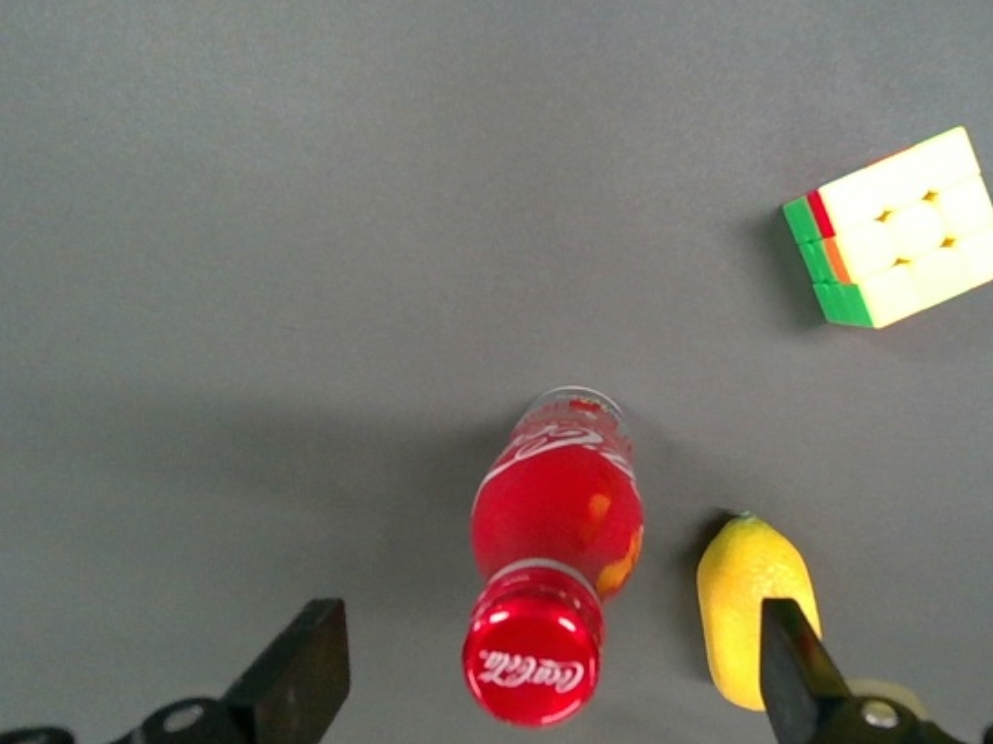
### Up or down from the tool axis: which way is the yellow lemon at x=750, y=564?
down

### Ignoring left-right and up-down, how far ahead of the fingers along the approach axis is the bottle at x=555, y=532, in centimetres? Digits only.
2.1

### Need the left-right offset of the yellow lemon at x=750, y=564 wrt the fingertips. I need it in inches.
2.9 to the right

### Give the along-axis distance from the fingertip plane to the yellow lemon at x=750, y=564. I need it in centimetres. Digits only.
12.8

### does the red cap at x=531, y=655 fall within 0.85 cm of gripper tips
No.

